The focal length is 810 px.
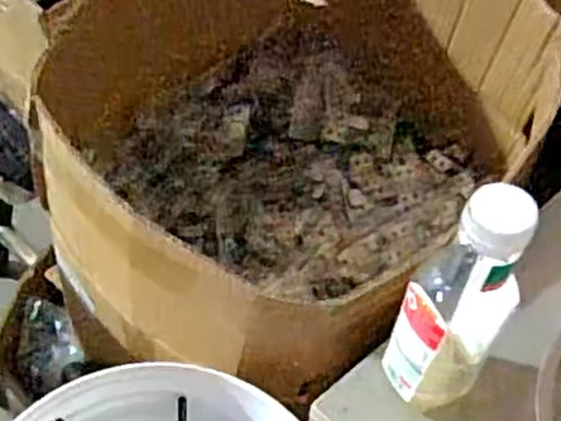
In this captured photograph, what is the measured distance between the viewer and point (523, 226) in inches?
18.70

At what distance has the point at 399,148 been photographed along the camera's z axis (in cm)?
104.8

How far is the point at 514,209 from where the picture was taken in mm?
476

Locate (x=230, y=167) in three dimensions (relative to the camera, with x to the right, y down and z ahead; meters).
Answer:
(-0.064, -0.050, 1.019)

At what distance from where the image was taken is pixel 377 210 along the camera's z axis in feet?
3.35

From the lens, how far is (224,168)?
101.5cm

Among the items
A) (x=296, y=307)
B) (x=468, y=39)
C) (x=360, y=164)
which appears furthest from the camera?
(x=360, y=164)

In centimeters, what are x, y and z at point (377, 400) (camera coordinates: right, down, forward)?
(7.4, 14.6, 61.3)

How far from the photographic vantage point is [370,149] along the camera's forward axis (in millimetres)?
1052

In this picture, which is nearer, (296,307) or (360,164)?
(296,307)

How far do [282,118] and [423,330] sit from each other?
21.64 inches

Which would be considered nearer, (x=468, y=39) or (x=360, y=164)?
(x=468, y=39)

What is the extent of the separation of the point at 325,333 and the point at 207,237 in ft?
1.13

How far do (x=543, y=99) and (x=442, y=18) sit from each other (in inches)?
6.58

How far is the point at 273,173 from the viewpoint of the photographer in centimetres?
103.0

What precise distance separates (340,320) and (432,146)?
455 millimetres

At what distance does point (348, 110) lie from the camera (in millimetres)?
1051

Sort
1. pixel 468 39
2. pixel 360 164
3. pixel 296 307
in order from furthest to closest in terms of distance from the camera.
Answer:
pixel 360 164 > pixel 468 39 > pixel 296 307

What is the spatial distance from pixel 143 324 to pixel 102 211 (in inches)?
5.20

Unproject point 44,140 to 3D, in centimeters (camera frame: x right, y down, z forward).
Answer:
(-20.9, -5.9, 72.0)

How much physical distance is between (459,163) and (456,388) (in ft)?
1.57

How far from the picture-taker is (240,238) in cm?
97.4
